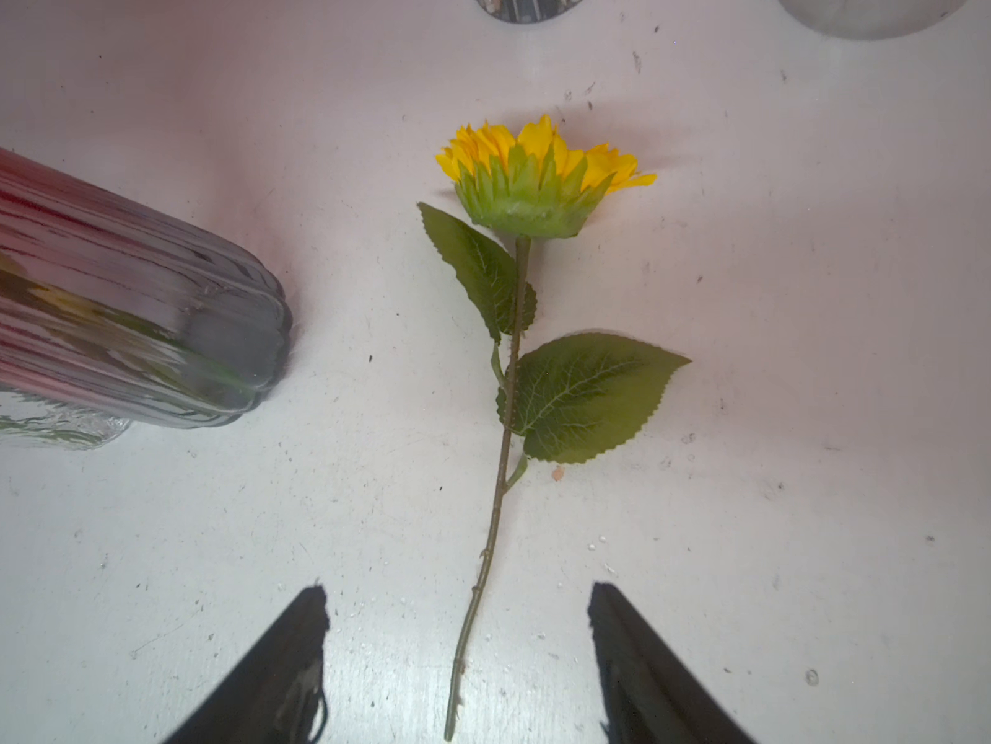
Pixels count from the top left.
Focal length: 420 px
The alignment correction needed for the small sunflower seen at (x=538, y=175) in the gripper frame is 3 cm to the right and 8 cm up.
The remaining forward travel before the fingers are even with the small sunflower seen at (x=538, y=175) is 13 cm.
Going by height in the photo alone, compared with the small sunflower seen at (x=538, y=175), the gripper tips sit lower.
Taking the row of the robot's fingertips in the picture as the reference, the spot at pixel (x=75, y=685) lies below it.
